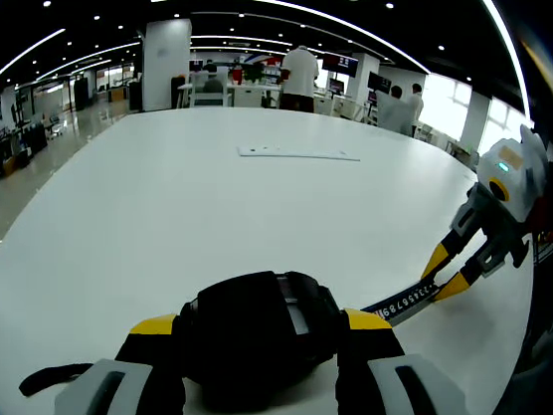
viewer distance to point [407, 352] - 125 mm
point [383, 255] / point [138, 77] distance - 5951 mm
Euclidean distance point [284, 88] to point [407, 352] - 2955 mm
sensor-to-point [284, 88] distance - 2520 mm
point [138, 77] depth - 3676 mm
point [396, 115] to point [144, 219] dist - 1853 mm
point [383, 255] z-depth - 225 mm
